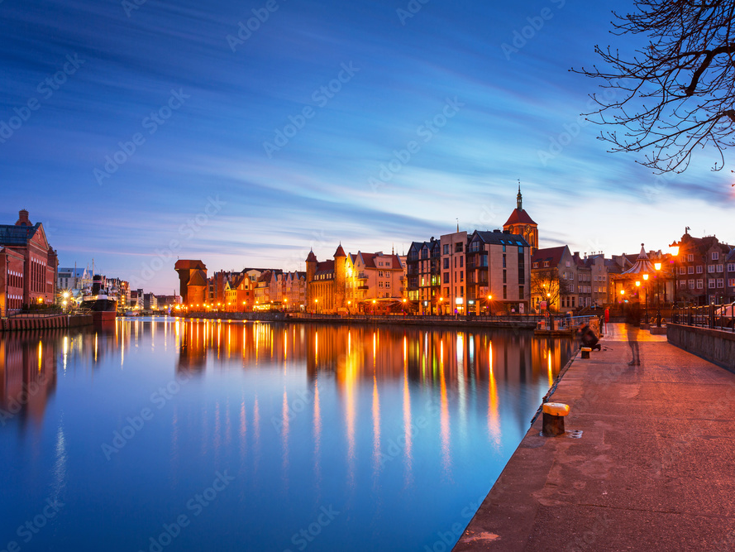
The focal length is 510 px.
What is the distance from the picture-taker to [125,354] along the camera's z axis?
43746mm

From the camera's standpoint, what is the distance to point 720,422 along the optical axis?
942 cm

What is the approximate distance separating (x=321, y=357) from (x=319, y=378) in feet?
35.8

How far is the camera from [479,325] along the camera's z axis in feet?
241

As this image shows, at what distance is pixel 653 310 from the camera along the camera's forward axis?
66.8 meters

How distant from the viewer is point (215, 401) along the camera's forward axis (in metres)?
21.1

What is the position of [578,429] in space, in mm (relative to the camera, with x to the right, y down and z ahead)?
(3788, 2766, 9307)

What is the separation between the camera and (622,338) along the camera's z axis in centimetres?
3533

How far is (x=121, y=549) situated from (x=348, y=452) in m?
6.37

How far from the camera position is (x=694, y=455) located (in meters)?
7.48

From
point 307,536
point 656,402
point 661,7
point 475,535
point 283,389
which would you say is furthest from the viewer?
point 283,389

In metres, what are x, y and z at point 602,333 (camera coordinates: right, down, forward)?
(18.50, 4.57, 40.85)

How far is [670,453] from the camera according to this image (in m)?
7.63

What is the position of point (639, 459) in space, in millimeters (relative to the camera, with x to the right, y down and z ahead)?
(3845, 2596, 7335)

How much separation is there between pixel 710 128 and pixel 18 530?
41.0ft

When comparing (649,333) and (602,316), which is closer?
(649,333)

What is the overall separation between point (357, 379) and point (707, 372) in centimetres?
1551

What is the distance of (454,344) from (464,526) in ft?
128

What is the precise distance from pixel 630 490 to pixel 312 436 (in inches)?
415

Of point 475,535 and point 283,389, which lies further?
point 283,389

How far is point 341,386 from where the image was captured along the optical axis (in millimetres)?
24669

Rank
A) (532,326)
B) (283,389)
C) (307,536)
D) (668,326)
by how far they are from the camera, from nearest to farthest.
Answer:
(307,536)
(283,389)
(668,326)
(532,326)

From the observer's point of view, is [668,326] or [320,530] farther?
[668,326]
